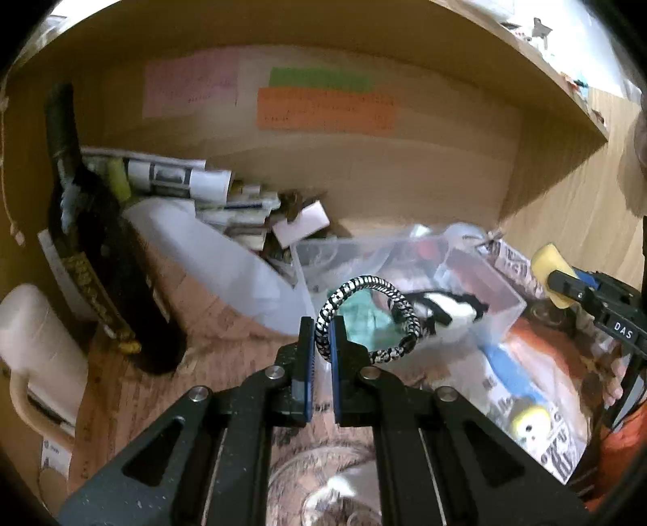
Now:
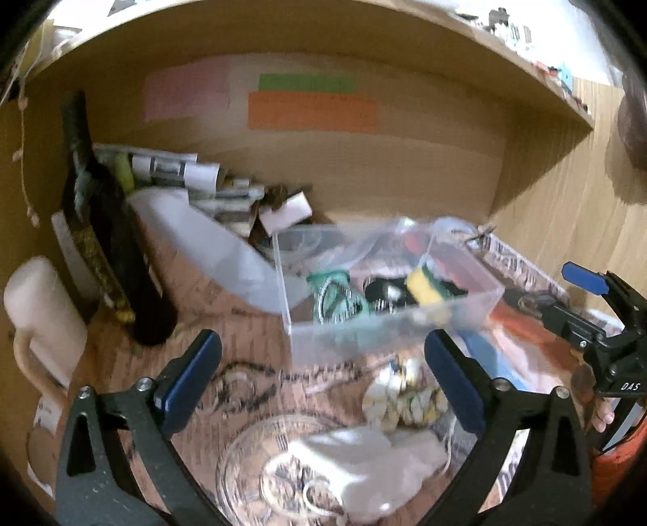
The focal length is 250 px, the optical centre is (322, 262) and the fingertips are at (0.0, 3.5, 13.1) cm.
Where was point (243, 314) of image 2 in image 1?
[261, 339]
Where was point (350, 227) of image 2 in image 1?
[366, 237]
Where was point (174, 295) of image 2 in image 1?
[183, 319]
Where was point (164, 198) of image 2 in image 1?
[167, 209]
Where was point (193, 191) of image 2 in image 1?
[199, 202]
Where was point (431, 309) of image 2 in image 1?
[456, 325]
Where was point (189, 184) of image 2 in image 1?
[195, 193]
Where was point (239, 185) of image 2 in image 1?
[249, 194]
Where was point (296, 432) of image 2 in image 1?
[332, 464]
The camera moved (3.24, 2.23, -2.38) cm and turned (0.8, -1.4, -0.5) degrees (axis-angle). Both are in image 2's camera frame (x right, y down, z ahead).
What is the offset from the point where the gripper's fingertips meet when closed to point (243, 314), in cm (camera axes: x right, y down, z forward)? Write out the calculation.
Same point in image 1: (261, 339)
Lens distortion: small
Without the rotation = (261, 339) rotated by (-0.8, 1.4, 0.5) degrees = (267, 342)
Disparity in y = 342 − 314 = 28 px
Pixels from centre = 342 − 262 = 80 px
Depth = (focal length × move down − pixels from centre × move ahead) / disparity = (250 × 2.23 − 80 × (-2.38)) / 28 = (557.5 − (-190.4)) / 28 = 747.9 / 28 = 26.7 cm
Right of the camera ≈ -9.0 cm
Down from the camera ≈ 5.9 cm
From the fingertips = (right, down, depth) − fingertips = (-9.0, 5.9, 26.7) − (0.0, 3.5, 13.1) = (-9.0, 2.4, 13.6) cm
Would the fingertips close on that exact spot? no
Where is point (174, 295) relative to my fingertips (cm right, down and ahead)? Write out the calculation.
Same point in image 1: (183, 319)
Lens distortion: noticeable, but triangulation still works here
Without the rotation = (183, 319) rotated by (-0.8, 1.4, 0.5) degrees = (190, 321)
Disparity in y = 321 − 295 = 26 px
Pixels from centre = 321 − 262 = 59 px
Depth = (focal length × move down − pixels from centre × move ahead) / disparity = (250 × 2.23 − 59 × (-2.38)) / 26 = (557.5 − (-140.42)) / 26 = 697.92 / 26 = 26.8 cm
Right of the camera ≈ -18.4 cm
Down from the camera ≈ 4.2 cm
From the fingertips = (right, down, depth) − fingertips = (-18.4, 4.2, 26.8) − (0.0, 3.5, 13.1) = (-18.4, 0.7, 13.7) cm
Would the fingertips close on that exact spot? no
